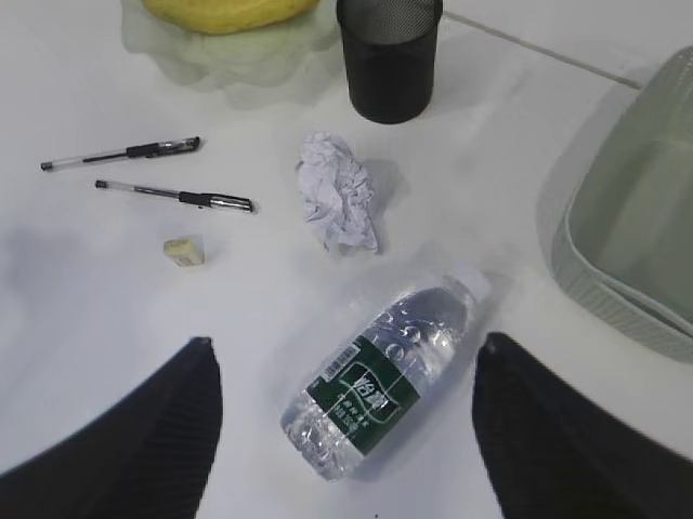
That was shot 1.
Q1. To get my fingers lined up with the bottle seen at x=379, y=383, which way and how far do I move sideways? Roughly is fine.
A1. Roughly 3cm to the right.

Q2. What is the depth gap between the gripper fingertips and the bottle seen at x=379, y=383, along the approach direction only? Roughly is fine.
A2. 18cm from the fingertips.

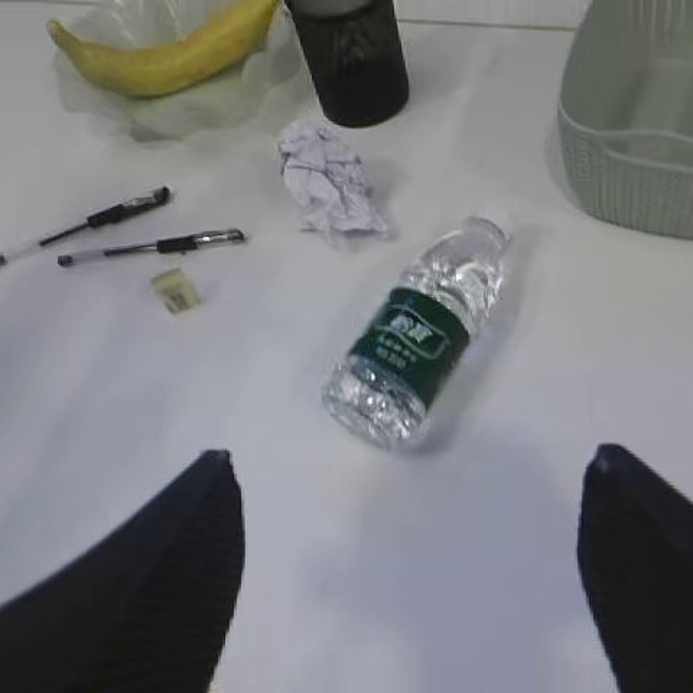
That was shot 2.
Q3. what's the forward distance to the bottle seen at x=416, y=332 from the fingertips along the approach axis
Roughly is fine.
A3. Close to 27cm.

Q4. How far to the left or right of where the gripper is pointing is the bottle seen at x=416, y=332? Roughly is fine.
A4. 1cm to the right or so.

